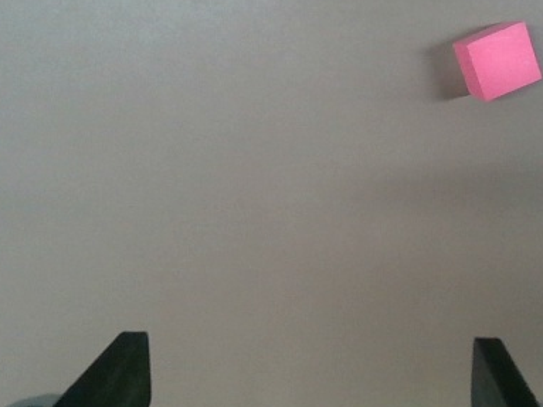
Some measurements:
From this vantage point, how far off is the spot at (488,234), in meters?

About 0.609 meters from the camera.

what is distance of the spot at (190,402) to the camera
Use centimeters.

Somewhere near 71.2 centimeters.

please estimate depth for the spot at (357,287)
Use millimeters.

Around 645 millimeters.

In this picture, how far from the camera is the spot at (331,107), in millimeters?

Roughly 585 millimeters from the viewpoint.

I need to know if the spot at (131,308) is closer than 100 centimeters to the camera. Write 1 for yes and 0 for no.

1

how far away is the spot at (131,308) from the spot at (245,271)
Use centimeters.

About 14.4 centimeters, straight-line.

